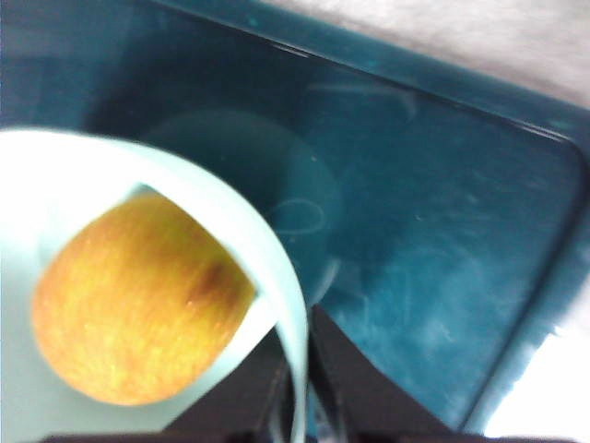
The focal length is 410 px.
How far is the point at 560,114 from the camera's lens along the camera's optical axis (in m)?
0.124

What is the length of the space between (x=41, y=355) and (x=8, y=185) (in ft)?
0.191

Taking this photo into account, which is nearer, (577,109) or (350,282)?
(577,109)

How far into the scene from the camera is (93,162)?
11.7 centimetres

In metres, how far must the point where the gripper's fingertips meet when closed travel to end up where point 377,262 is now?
0.039

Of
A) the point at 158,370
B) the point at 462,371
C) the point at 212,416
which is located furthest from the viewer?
the point at 462,371

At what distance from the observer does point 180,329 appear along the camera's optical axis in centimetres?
11.1

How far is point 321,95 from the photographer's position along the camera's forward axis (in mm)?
137

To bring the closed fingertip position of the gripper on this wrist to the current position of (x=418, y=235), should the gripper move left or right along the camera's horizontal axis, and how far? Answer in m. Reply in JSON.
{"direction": "right", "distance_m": 0.039}

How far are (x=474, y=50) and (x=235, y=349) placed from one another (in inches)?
4.76

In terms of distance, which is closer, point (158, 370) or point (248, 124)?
point (158, 370)

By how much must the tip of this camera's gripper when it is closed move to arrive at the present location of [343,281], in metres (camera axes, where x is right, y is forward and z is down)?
(0.014, 0.030, -0.007)

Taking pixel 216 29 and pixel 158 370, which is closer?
pixel 158 370

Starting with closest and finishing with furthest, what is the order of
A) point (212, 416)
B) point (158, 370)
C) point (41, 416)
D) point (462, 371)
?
point (212, 416) → point (158, 370) → point (41, 416) → point (462, 371)

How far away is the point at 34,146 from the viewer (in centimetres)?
10.6

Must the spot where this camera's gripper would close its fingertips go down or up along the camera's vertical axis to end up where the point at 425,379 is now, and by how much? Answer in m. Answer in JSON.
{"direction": "down", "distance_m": 0.031}

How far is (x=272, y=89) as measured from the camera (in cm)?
13.9

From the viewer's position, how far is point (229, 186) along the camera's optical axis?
14.8 centimetres

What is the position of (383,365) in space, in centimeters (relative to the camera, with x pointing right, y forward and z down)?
(3.1, 15.9, 5.5)

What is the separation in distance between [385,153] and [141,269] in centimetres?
8.4

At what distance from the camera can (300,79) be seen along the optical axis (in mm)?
137

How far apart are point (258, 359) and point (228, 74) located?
0.311 ft

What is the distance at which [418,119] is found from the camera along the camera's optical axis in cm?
13.4

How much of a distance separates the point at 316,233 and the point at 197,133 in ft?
0.181

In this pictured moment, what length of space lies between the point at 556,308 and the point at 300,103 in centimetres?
11.1

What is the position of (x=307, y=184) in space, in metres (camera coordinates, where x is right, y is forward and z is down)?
(0.002, 0.145, -0.013)

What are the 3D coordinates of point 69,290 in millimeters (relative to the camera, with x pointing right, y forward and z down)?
(-62, 112, 19)
